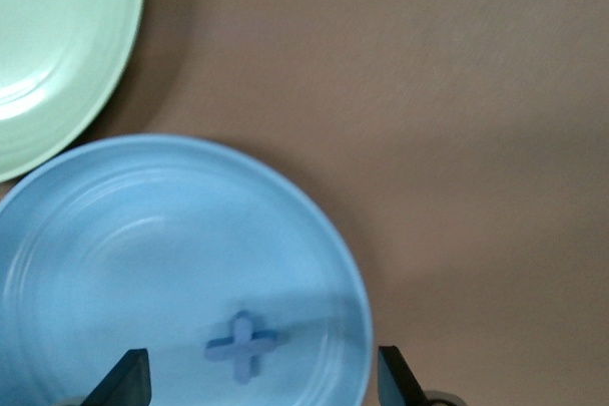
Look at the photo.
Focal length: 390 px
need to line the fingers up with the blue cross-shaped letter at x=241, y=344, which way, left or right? left
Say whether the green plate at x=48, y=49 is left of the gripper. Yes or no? yes
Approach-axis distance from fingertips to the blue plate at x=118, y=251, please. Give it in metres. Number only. 0.038
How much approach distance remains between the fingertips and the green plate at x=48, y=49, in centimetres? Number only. 3.6
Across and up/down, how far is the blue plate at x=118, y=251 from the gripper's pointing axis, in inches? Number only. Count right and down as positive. [-3.0, -1.4]
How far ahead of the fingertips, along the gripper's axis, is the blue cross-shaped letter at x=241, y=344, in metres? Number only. 0.029
